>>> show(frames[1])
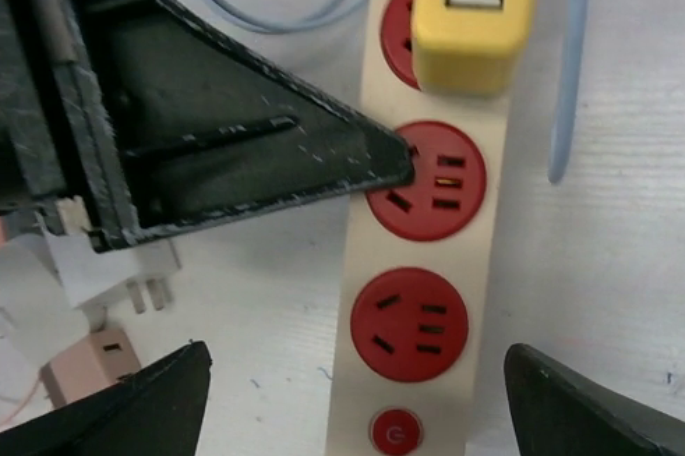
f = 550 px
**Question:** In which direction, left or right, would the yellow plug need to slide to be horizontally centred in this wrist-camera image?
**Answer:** Left.

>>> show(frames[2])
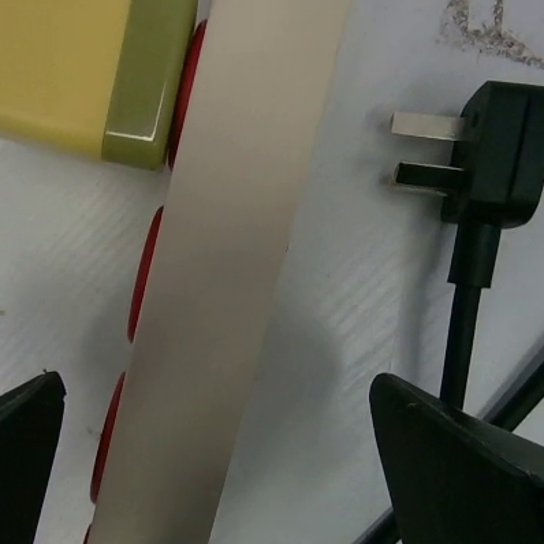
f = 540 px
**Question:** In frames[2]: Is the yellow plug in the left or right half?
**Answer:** Left.

